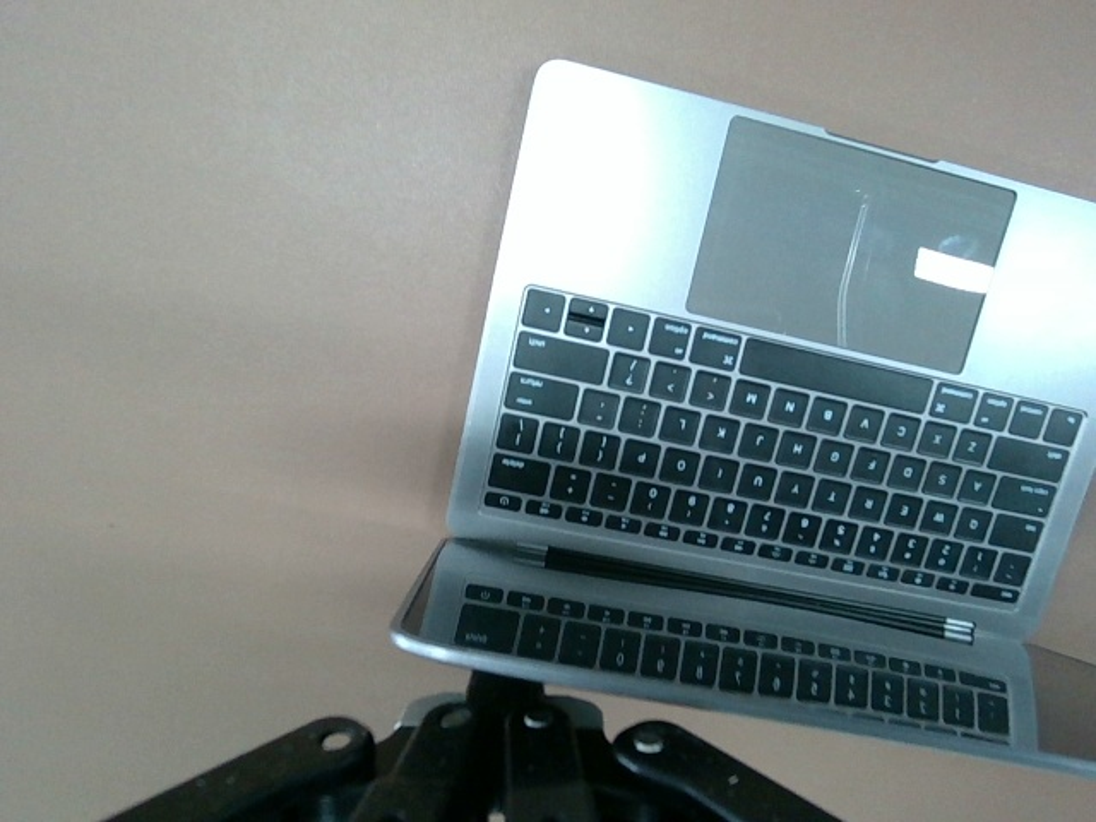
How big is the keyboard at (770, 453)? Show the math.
Real size ≈ 27.1 cm
Opposite edges: (504, 396), (1048, 514)
Size in pixels = √((1048 − 504)² + (514 − 396)²) = 557 px
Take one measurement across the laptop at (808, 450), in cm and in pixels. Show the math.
Real size ≈ 24.2 cm
Opposite edges: (740, 711), (887, 151)
Size in pixels = √((887 − 740)² + (711 − 151)²) = 579 px
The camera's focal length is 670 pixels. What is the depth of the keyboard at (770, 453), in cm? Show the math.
Depth = focal length × real size ÷ size in pixels = 670 × 27.1 ÷ 557 = 32.6 cm
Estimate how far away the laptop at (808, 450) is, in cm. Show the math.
Depth = focal length × real size ÷ size in pixels = 670 × 24.2 ÷ 579 = 28.0 cm
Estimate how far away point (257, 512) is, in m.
0.300
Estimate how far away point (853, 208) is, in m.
0.288
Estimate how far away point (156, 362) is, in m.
0.285
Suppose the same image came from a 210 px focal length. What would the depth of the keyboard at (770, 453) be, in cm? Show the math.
Depth = focal length × real size ÷ size in pixels = 210 × 27.1 ÷ 557 = 10.2 cm
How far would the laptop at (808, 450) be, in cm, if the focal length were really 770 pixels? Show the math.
Depth = focal length × real size ÷ size in pixels = 770 × 24.2 ÷ 579 = 32.2 cm
